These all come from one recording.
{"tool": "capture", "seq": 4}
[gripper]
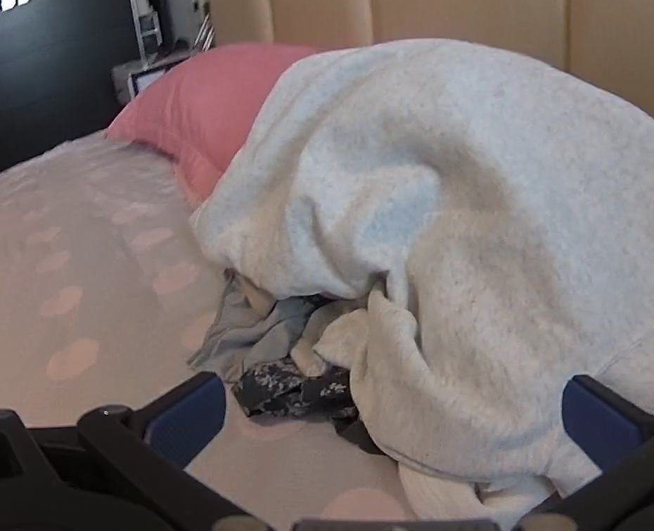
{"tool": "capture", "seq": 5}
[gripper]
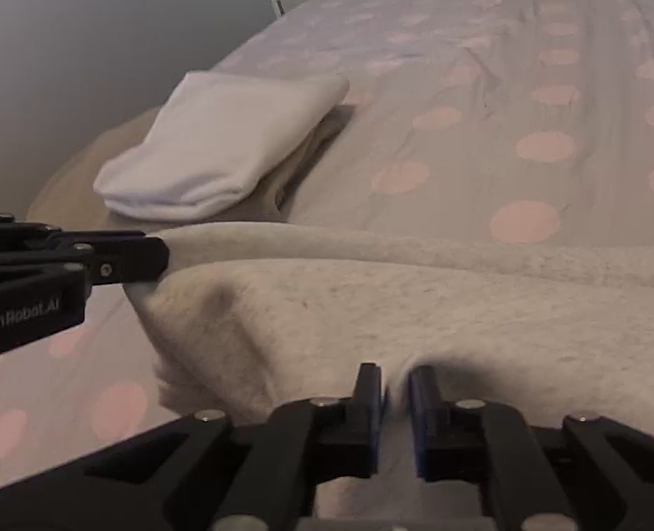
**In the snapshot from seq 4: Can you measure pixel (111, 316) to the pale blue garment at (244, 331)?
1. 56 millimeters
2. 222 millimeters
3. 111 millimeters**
2

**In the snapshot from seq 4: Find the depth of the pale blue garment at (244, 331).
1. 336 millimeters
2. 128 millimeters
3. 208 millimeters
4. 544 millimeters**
4

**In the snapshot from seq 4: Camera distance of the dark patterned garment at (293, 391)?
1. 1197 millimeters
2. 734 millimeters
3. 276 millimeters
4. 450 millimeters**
4

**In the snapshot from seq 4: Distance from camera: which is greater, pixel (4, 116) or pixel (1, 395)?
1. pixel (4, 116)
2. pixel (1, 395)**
1

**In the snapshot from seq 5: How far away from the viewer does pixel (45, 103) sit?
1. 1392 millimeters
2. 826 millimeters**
1

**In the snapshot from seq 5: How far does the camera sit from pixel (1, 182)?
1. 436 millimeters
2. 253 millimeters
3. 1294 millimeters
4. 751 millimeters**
3

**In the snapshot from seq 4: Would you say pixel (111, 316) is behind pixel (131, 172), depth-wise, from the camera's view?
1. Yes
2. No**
2

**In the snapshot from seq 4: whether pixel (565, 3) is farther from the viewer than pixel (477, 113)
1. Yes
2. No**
1

